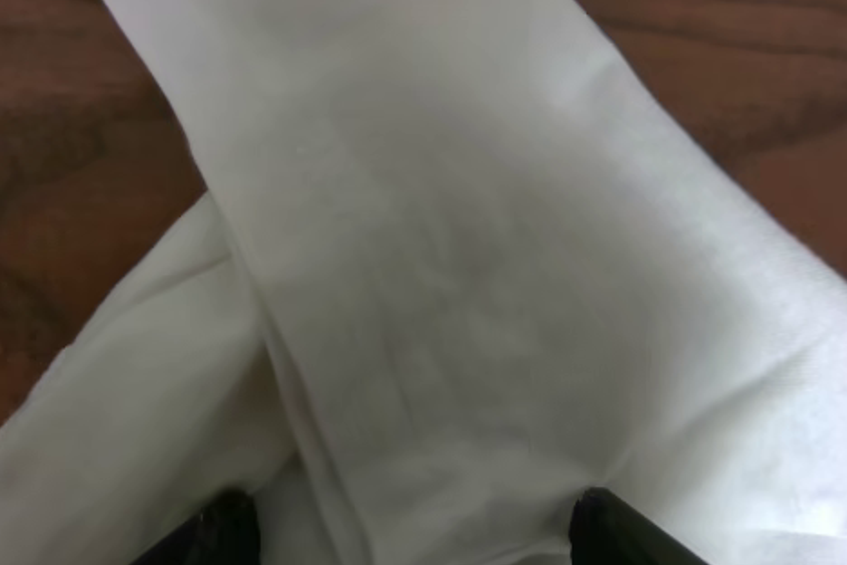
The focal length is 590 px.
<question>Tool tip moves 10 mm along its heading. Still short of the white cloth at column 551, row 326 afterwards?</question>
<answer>yes</answer>
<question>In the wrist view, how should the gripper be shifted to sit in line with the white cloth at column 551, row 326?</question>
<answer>24 mm right / 25 mm up</answer>
